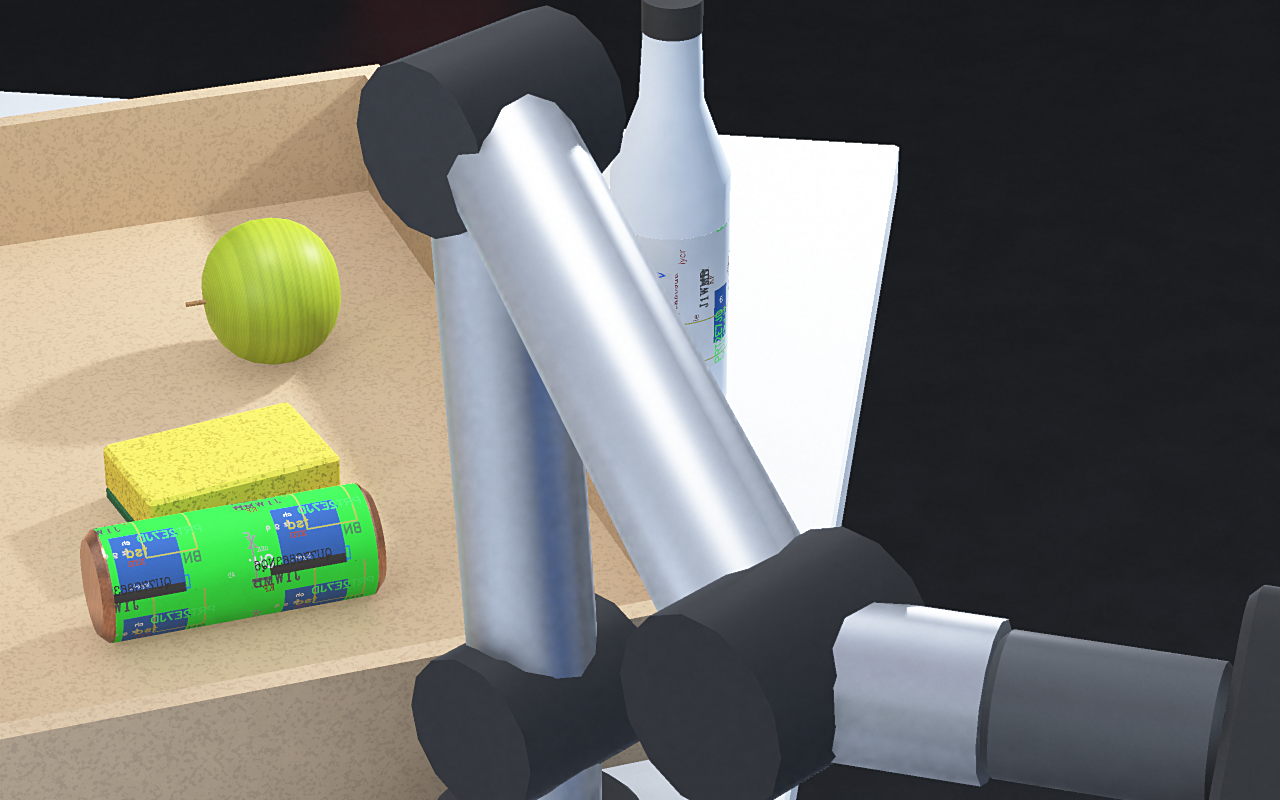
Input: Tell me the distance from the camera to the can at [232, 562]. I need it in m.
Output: approx. 1.7 metres
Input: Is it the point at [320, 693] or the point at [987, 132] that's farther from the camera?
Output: the point at [987, 132]
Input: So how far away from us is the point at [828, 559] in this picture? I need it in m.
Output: approx. 1.2 metres
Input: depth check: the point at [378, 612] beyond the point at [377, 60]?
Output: no
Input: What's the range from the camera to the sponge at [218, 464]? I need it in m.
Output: approx. 1.8 metres
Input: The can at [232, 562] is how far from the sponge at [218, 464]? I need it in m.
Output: approx. 0.1 metres
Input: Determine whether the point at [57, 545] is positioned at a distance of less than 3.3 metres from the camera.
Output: yes
